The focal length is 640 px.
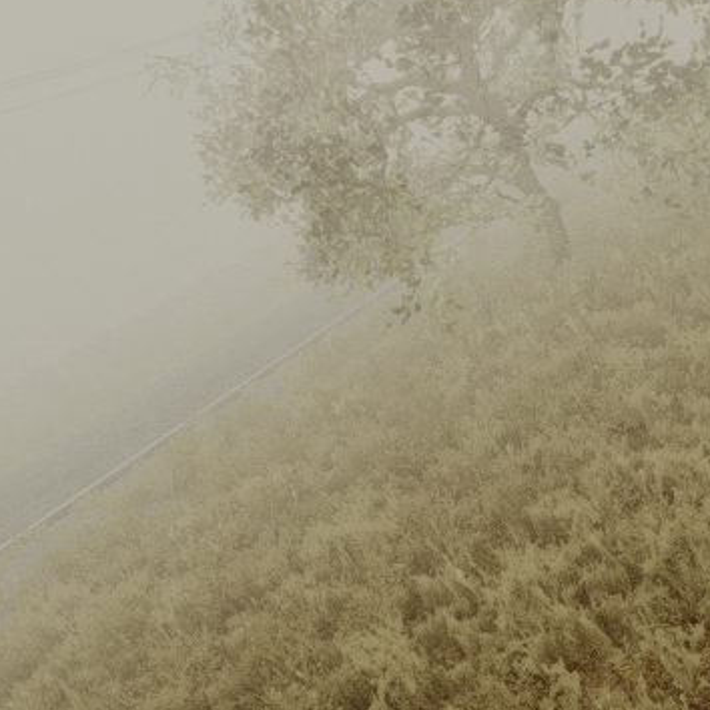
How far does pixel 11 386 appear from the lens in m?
33.4

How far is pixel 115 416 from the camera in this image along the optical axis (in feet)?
59.7

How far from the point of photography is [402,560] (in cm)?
562

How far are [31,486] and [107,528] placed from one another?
6907mm

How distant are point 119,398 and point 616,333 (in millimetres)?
18902

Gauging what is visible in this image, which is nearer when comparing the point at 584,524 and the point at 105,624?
the point at 584,524

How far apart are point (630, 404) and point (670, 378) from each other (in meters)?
0.82

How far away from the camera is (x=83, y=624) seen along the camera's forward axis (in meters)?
6.97

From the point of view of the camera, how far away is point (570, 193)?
16.0 metres

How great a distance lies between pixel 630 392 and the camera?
233 inches

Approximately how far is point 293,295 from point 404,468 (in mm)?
18079

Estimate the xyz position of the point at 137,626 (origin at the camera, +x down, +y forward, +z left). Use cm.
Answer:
(280, 679, 217)

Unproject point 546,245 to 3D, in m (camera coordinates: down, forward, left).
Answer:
(-2.18, 12.61, -3.90)

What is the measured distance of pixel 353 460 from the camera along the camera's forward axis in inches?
320

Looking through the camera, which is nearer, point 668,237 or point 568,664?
point 568,664

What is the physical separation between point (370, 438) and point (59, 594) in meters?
4.33

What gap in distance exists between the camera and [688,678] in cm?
341

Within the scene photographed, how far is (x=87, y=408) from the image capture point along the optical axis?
23056 mm

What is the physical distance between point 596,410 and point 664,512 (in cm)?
242

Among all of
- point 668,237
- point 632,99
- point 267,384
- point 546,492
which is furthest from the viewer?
point 267,384

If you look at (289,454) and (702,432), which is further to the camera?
(289,454)

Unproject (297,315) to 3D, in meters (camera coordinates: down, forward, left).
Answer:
(-1.06, 18.83, 1.50)

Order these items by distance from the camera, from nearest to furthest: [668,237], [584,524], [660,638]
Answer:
[660,638], [584,524], [668,237]
